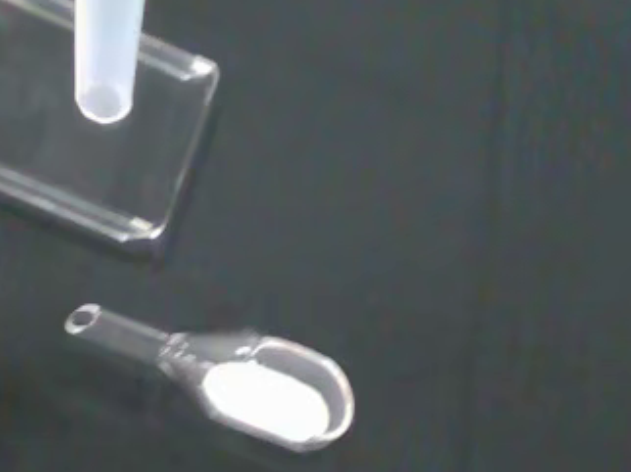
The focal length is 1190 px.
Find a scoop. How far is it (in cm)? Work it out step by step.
Position in the image: (255, 382)
Edge pixels: (70, 315), (352, 418)
Size in the image = √((352 - 70)² + (418 - 315)²) = 300 px
Physical size ≈ 10.7 cm
Distance from the camera = focal length × physical size / size in the image = 1190 × 10.7 / 300 = 42.4 cm
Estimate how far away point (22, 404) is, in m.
0.41
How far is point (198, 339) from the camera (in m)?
0.42
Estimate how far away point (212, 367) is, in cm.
42.6
